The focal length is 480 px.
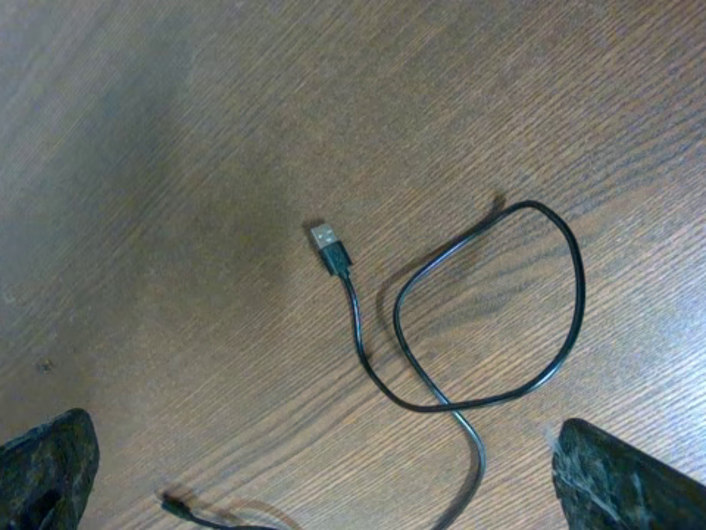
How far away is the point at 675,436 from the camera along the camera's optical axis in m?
0.232

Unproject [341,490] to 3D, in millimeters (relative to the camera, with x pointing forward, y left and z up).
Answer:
(279, 7, -132)

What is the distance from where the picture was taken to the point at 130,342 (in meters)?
0.321

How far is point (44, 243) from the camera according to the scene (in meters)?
0.343

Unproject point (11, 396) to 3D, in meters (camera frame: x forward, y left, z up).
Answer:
(0.355, 0.266, -0.102)

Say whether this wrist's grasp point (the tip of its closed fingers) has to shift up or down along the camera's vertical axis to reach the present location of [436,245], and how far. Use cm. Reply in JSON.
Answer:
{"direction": "up", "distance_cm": 4.5}

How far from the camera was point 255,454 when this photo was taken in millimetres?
295

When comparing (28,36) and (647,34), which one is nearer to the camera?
(647,34)

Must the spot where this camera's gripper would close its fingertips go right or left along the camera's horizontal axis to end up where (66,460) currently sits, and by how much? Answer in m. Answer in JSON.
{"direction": "left", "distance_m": 0.046}

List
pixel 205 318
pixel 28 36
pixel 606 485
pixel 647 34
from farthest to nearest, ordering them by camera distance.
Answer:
1. pixel 28 36
2. pixel 205 318
3. pixel 647 34
4. pixel 606 485

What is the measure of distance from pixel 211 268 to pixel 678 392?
261mm

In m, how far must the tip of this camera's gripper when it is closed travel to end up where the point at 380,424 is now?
0.187

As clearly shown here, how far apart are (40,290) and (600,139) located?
0.380 metres

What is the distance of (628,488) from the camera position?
7.5 centimetres

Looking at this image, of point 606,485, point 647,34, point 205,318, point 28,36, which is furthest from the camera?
point 28,36

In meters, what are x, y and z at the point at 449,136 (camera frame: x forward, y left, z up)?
(0.259, -0.051, 0.069)

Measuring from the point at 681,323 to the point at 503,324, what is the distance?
0.260 feet

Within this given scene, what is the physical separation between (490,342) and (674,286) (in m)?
0.088

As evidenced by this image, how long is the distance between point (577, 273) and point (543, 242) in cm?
2.2

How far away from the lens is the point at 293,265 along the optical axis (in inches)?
11.24

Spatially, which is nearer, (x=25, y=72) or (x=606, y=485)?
(x=606, y=485)

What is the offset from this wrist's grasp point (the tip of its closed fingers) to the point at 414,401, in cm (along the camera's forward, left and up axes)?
(17.2, -3.8, -4.1)

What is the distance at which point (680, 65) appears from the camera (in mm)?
229

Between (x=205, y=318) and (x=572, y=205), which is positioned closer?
(x=572, y=205)

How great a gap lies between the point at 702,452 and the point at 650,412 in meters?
0.027

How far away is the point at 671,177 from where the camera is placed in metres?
0.231

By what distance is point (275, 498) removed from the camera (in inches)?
11.47
